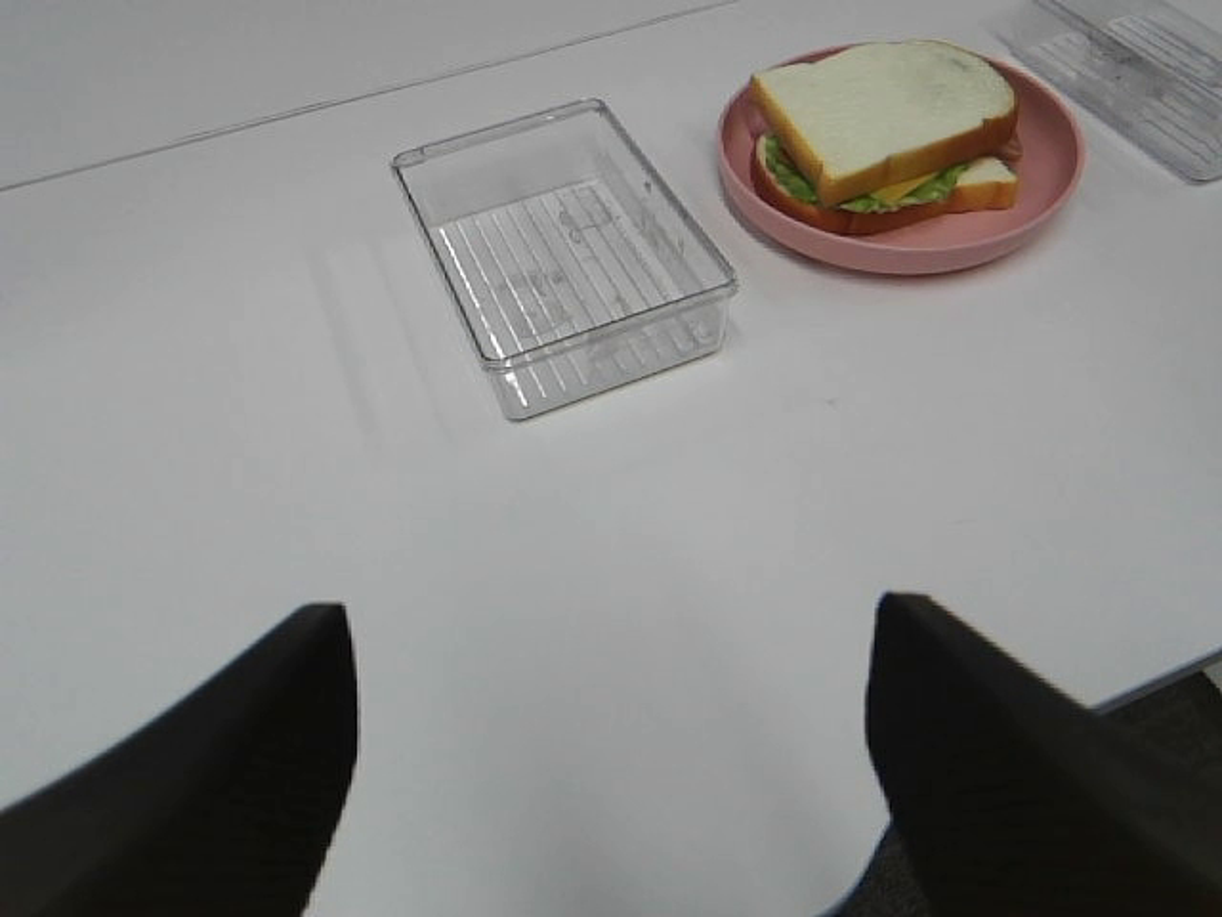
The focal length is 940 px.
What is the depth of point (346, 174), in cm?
62.0
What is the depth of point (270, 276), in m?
0.56
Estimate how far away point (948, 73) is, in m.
0.55
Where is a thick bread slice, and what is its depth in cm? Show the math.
Location: (871, 115)
Endpoints: (781, 143), (999, 73)
Size in pixels = sqrt((999 - 781)**2 + (143 - 73)**2) = 229 px
Actual size ~ 13.5 cm
Distance from the camera = focal length * actual size / size in pixels = 940 * 13.5 / 229 = 55.4 cm
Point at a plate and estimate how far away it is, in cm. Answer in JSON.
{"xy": [957, 239], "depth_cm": 53.4}
